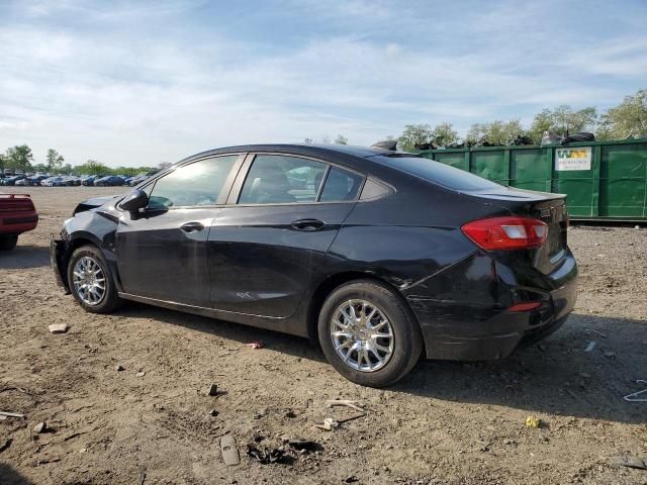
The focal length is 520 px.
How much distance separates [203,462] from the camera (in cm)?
268

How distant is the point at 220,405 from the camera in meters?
3.31

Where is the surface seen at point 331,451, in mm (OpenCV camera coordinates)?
(41, 1123, 2793)

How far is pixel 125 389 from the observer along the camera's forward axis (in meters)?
3.55

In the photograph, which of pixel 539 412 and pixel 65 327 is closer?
pixel 539 412

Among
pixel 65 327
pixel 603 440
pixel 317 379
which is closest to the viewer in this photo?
pixel 603 440

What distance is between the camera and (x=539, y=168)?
43.0ft

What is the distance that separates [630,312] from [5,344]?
5.79 meters

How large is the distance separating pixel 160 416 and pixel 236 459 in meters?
0.71

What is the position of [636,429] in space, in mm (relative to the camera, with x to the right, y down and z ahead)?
(1799, 1078, 2984)

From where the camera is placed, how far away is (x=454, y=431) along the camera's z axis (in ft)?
9.86

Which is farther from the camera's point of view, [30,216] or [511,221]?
[30,216]

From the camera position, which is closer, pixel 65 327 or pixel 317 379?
pixel 317 379

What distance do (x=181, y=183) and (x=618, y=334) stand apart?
4.09 metres

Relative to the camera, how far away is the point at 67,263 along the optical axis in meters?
5.47

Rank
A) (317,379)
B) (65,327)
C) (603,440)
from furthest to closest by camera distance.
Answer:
1. (65,327)
2. (317,379)
3. (603,440)

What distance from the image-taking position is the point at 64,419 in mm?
3107

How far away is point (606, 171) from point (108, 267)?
1174 cm

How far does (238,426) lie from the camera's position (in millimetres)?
3045

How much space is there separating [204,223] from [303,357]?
4.45 feet

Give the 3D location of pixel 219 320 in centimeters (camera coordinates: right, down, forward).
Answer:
(-102, 77, 509)

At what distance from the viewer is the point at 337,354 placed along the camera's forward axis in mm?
3646

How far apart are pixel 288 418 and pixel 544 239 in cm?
195
